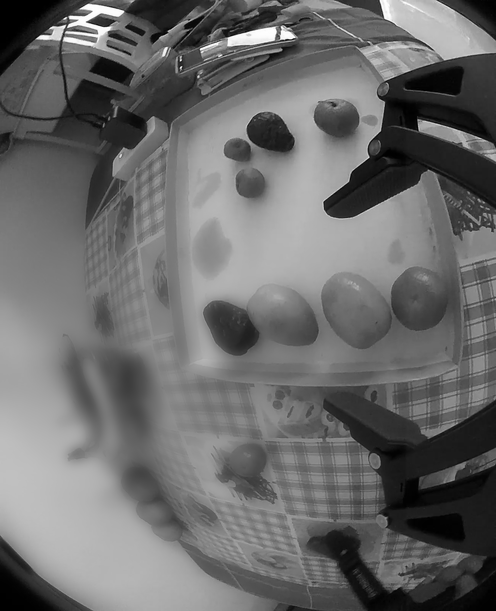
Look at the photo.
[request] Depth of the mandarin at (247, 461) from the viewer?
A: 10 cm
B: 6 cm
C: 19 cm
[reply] C: 19 cm
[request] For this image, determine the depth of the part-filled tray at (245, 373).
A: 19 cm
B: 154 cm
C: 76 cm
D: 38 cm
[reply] A: 19 cm
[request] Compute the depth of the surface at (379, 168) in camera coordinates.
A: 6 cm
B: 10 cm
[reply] A: 6 cm
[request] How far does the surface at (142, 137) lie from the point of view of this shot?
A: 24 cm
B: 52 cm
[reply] A: 24 cm
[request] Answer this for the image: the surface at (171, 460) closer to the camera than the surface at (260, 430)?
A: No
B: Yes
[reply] A: No
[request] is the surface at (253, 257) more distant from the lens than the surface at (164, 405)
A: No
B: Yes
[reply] A: No
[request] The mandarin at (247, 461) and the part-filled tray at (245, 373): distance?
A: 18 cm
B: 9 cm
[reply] B: 9 cm
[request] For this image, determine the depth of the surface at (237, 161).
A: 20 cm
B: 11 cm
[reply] A: 20 cm
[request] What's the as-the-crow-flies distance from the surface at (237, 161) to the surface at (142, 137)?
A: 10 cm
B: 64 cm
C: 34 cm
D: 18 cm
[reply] D: 18 cm
